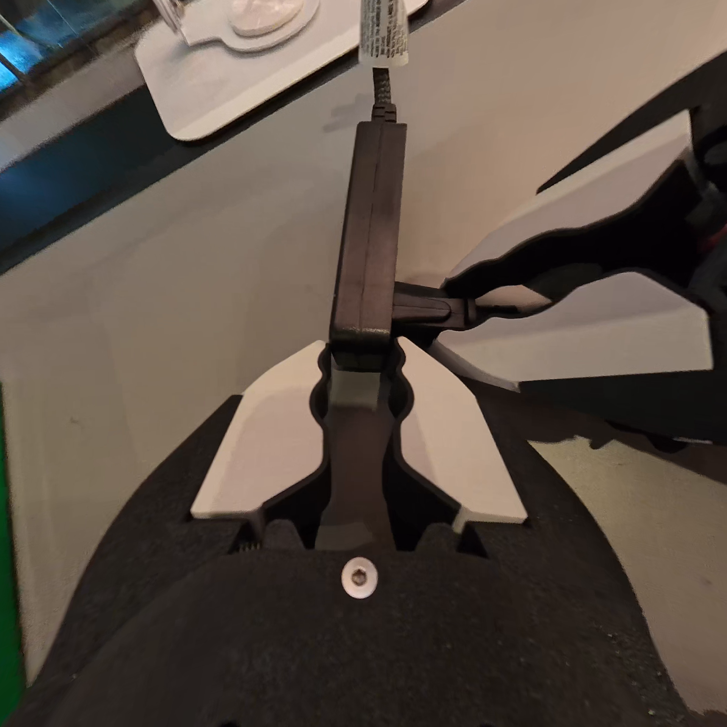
**Question:** How far does the pale bench located at <157, 314> lie from the point of view of this shot, in inches? Just the number.
**Answer:** 7.4

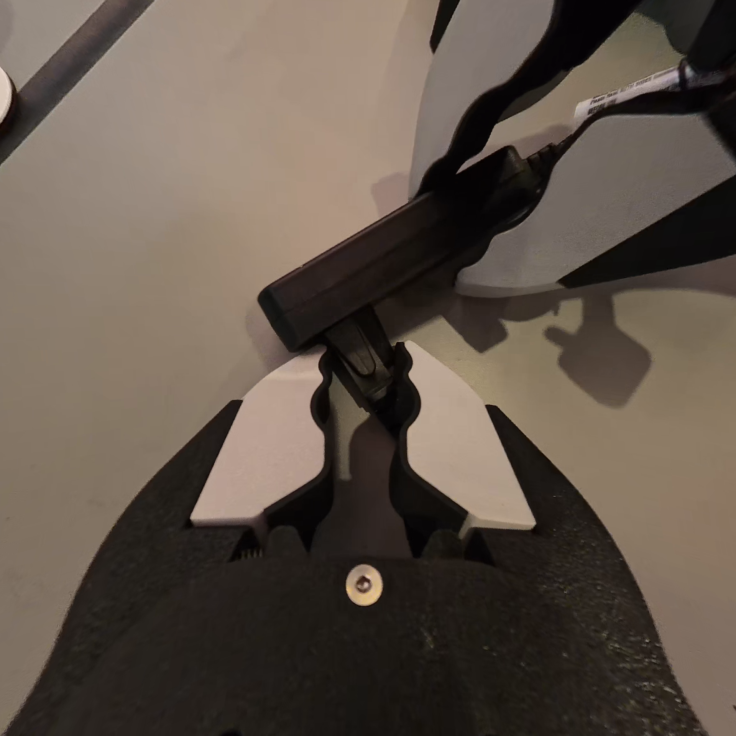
**Question:** How far does the black plug located at <359, 355> lie from the point of view of this shot, in inches? Just the number.
**Answer:** 4.7

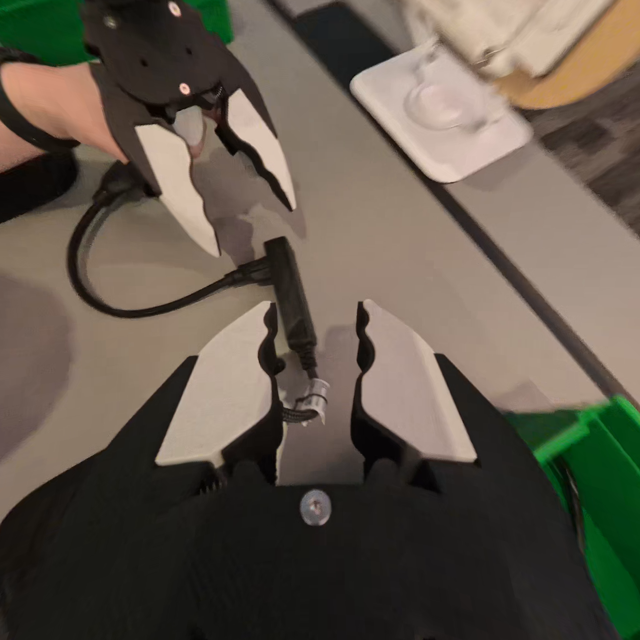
**Question:** How far does the plug located at <249, 274> lie from the point of view of this shot, in inches? Just the number.
**Answer:** 11.6

